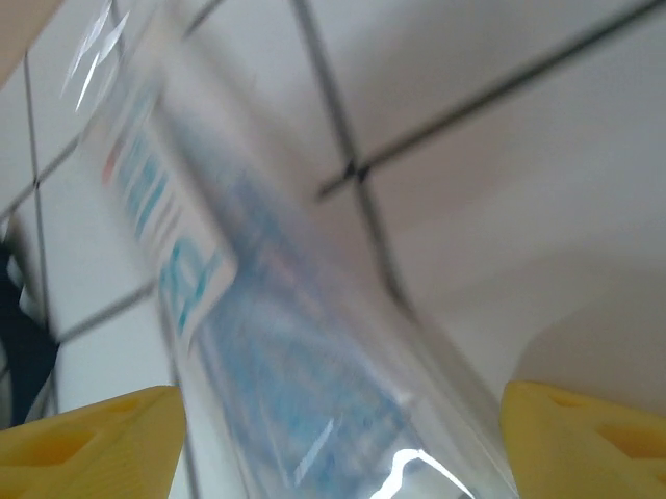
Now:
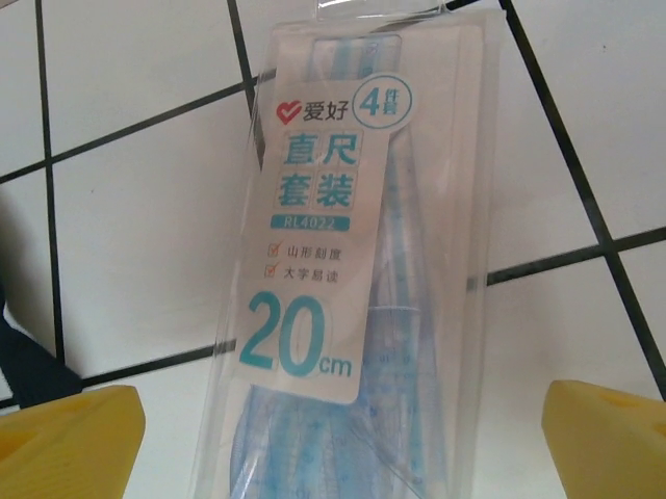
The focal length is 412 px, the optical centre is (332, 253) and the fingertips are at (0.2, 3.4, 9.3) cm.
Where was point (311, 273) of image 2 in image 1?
[170, 226]
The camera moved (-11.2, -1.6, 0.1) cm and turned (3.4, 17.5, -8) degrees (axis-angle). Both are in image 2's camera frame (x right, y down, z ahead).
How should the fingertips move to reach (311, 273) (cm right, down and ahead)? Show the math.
In image 1: (170, 226)
Lens distortion: small
With the camera's turn undone = (170, 226) rotated by (-3.4, -17.5, 8) degrees = (6, 211)
Disparity in x = 6 − 311 = -305 px
Pixels from centre = 6 − 332 = -326 px
Depth = (focal length × move right − pixels from centre × move ahead) / disparity = (412 × (-11.2) − (-326) × 0.1) / (-305) = (-4614.4 − (-32.6)) / (-305) = -4581.8 / (-305) = 15.0 cm
Right of the camera = (x − centre x) × depth / focal length = (311 − 332) × 15.0 / 412 = -0.8 cm
Down from the camera = (y − centre y) × depth / focal length = (273 − 253) × 15.0 / 412 = 0.7 cm
From the fingertips = (right, down, depth) − fingertips = (-0.8, 0.7, 15.0) − (0.2, 3.4, 9.3) = (-1.0, -2.7, 5.7) cm
If I closed now, would that point be between the fingertips? no
